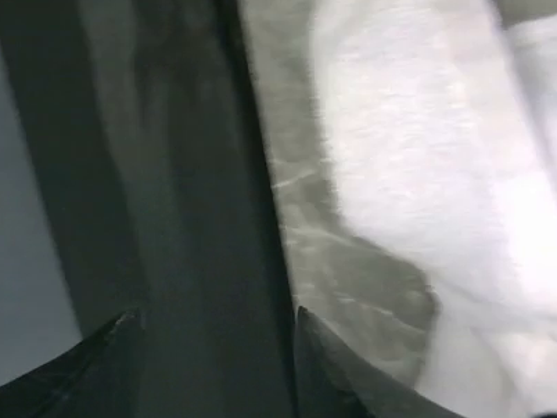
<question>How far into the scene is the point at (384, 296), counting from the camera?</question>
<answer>In this image, the depth of the point at (384, 296) is roughly 229 mm.</answer>
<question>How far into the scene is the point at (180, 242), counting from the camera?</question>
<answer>In this image, the depth of the point at (180, 242) is roughly 255 mm.</answer>
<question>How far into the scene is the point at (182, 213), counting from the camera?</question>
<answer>In this image, the depth of the point at (182, 213) is roughly 252 mm.</answer>
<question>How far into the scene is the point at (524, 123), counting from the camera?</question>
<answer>In this image, the depth of the point at (524, 123) is roughly 154 mm.</answer>
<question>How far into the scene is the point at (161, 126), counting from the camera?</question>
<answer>In this image, the depth of the point at (161, 126) is roughly 247 mm.</answer>
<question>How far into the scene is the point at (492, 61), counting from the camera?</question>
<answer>In this image, the depth of the point at (492, 61) is roughly 154 mm.</answer>
